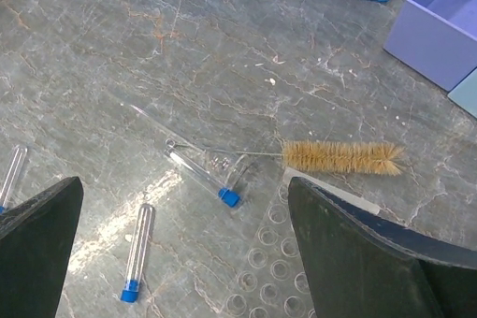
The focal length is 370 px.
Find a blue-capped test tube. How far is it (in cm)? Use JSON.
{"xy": [139, 241], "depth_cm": 33.3}
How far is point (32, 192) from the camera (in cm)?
37.0
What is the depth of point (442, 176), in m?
0.30
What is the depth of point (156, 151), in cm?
36.0
